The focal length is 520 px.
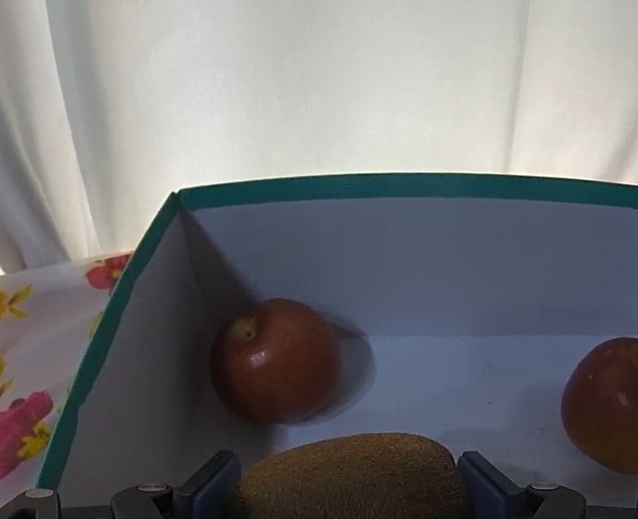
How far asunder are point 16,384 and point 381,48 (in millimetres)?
327

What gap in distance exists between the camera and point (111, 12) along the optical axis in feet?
0.87

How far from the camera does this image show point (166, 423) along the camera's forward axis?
0.22m

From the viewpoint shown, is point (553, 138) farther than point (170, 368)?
Yes

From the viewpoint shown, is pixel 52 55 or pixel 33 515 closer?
pixel 33 515

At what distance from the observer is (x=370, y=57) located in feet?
1.06

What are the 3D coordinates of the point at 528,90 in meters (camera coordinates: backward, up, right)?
(-0.349, 0.129, 0.151)

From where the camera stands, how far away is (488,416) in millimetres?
256

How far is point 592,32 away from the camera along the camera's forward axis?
1.030 feet

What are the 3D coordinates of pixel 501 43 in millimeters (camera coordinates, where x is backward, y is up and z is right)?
(-323, 154, 122)

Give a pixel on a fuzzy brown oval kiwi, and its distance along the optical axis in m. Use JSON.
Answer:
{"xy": [350, 513], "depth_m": 0.107}

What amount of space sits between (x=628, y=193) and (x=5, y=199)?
0.40 m

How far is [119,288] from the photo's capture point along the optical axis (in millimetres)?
197

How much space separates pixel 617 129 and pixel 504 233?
212mm

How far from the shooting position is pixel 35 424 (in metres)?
0.27

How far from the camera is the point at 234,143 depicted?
0.35 metres

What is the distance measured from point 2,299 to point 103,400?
22.9 centimetres

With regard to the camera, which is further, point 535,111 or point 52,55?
point 535,111
